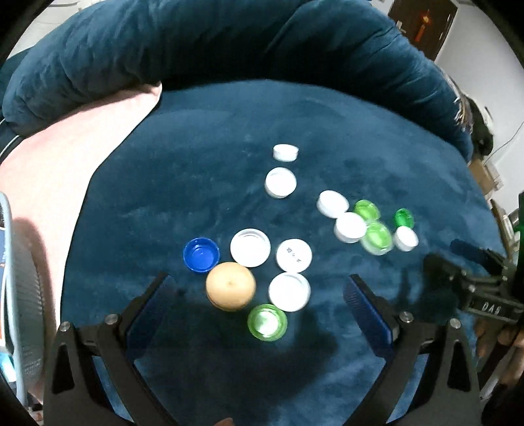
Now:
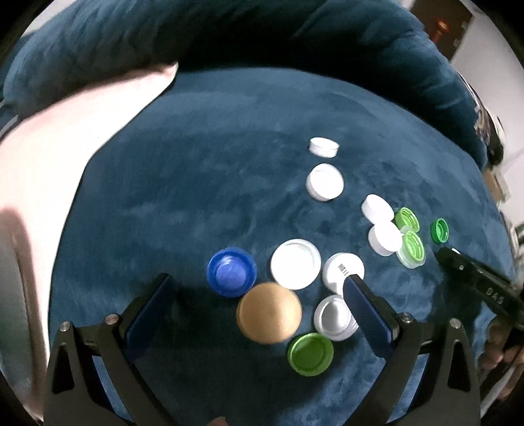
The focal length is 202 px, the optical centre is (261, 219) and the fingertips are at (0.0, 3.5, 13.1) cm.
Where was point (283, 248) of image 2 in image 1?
[240, 236]
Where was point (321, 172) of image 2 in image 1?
[277, 174]
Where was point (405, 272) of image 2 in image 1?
[358, 256]
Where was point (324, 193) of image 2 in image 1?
[277, 192]
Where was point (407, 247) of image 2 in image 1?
[369, 236]
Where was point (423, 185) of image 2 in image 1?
[390, 178]
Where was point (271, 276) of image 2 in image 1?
[231, 257]
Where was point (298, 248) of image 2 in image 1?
[252, 235]
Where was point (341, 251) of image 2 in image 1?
[291, 238]
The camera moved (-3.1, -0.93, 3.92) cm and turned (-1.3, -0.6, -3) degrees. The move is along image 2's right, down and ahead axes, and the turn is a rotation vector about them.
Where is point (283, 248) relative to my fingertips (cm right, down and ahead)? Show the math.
Match in image 1: (240, 236)
Lens distortion: small
Corrected for the turn = (240, 236) rotated by (1.3, 0.6, 3) degrees = (241, 230)
Shift in x = 241 - 283 = -42 px
Pixels from centre = 241 - 261 = -20 px
Depth = (focal length * move right - pixels from centre * move ahead) / shift = (202 * (-3.1) - (-20) * 3.92) / (-42) = (-626.2 - (-78.4)) / (-42) = -547.8 / (-42) = 13.0 cm
Right of the camera = (x - centre x) * depth / focal length = (283 - 261) * 13.0 / 202 = 1.4 cm
Down from the camera = (y - centre y) * depth / focal length = (248 - 219) * 13.0 / 202 = 1.9 cm
From the fingertips = (right, down, depth) - fingertips = (1.4, 1.9, 13.0) - (0.0, 3.5, 13.1) = (1.4, -1.6, -0.1) cm
Would the fingertips close on that exact spot? maybe
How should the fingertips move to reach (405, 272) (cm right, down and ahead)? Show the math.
Match in image 1: (358, 256)
Lens distortion: too large to triangulate
Depth: about 14.0 cm
Right of the camera: about 12.7 cm
Down from the camera: about 4.7 cm
From the fingertips = (right, down, depth) - fingertips = (12.7, 4.7, 14.0) - (0.0, 3.5, 13.1) = (12.7, 1.2, 0.9) cm
Would the fingertips close on that exact spot? no
